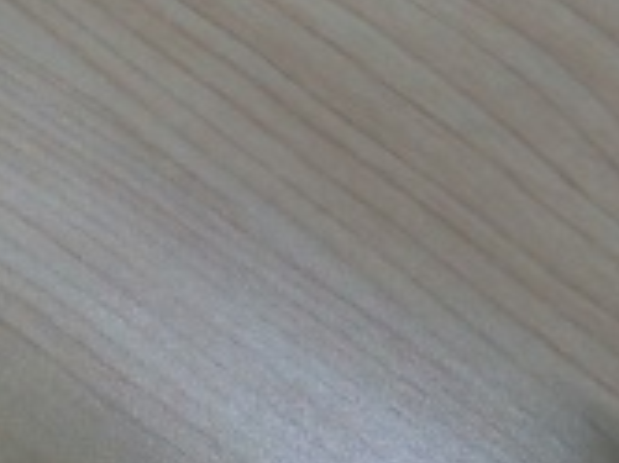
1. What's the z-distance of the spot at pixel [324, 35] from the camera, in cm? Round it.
The distance from the camera to the spot at pixel [324, 35] is 14 centimeters.
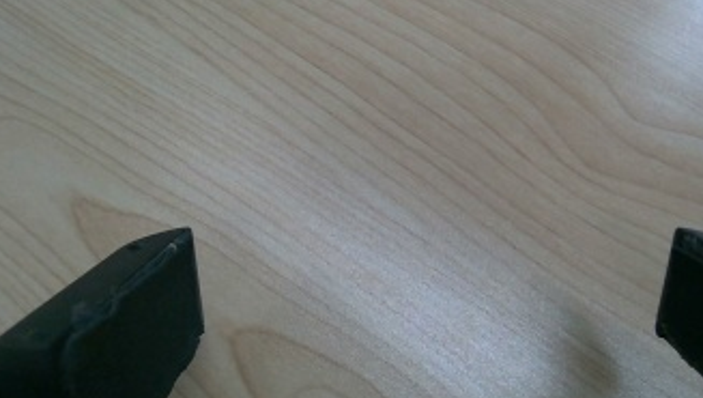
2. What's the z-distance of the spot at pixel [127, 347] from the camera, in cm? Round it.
The distance from the camera to the spot at pixel [127, 347] is 7 centimeters.
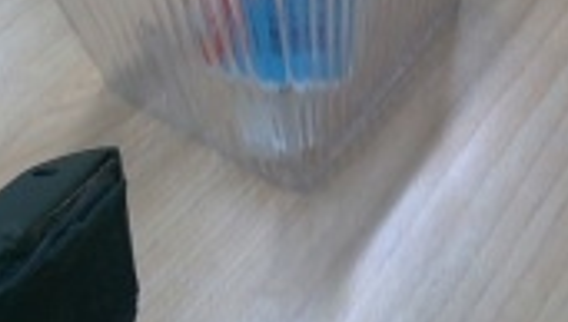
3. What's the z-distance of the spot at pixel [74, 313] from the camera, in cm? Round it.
The distance from the camera to the spot at pixel [74, 313] is 8 centimeters.
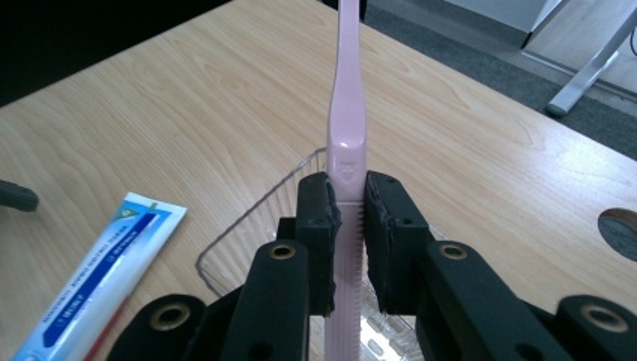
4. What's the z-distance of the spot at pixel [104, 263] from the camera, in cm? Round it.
The distance from the camera to the spot at pixel [104, 263] is 24 centimeters.
